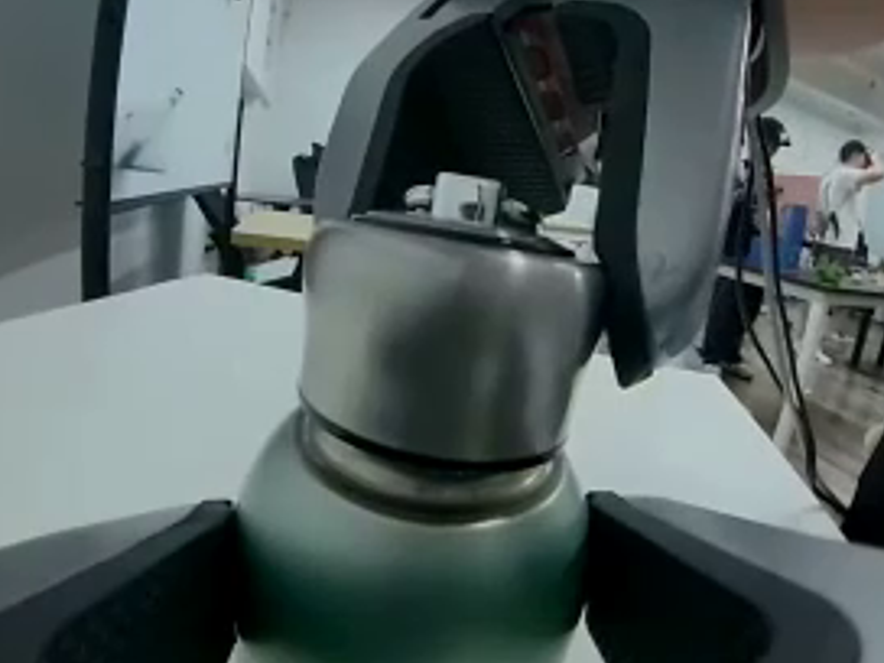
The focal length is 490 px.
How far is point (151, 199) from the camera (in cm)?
81.8
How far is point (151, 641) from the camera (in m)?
0.067
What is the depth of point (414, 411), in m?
0.078
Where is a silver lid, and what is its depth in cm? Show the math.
Pixel: (446, 336)
Opposite edges: (433, 461), (461, 225)
Size in the image = sqrt((461 - 433)^2 + (461 - 225)^2) = 238 px
Physical size: about 4.0 cm
Distance = focal length * physical size / size in the image = 490 * 4.0 / 238 = 8.2 cm
